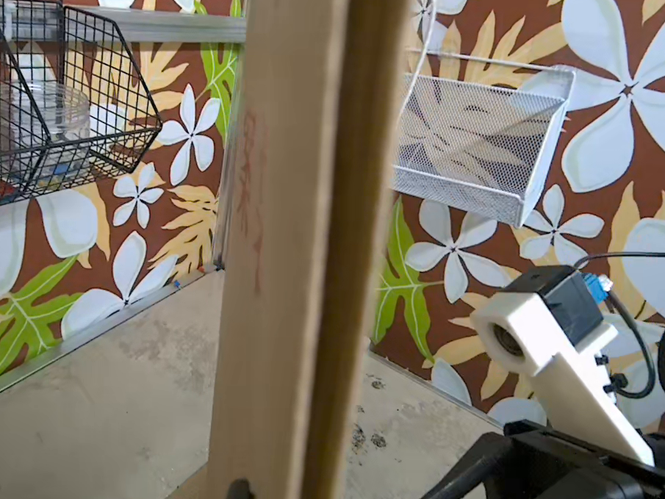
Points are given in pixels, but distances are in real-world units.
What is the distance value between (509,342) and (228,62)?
646mm

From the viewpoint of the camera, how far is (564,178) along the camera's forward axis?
0.645 meters

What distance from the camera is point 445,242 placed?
740mm

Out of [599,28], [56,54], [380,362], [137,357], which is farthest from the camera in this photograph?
[380,362]

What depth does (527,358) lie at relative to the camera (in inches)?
9.77

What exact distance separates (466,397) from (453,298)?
152mm

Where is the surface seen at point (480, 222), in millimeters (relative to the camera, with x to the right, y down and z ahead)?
(195, -36, 708)

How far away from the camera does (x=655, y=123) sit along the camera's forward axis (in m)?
0.587

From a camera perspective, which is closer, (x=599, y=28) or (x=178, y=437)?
(x=178, y=437)

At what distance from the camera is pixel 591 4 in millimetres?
577

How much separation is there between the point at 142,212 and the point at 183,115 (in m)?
0.149

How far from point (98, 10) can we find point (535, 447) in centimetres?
51.1

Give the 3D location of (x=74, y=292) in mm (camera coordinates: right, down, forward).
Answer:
(-356, 55, 639)

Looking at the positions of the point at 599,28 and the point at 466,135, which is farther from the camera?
the point at 466,135

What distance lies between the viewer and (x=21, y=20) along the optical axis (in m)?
0.409

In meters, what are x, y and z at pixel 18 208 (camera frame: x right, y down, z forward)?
(-0.357, -0.043, 0.516)

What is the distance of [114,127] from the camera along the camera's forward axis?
59.1 cm

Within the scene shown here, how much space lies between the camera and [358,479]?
567 mm

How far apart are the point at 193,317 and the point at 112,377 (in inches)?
6.62

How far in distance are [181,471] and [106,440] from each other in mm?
89

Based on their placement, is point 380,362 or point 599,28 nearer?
point 599,28

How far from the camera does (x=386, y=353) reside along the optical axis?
0.848m

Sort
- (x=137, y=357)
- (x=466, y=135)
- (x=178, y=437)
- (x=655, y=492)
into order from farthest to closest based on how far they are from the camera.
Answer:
(x=466, y=135) → (x=137, y=357) → (x=178, y=437) → (x=655, y=492)
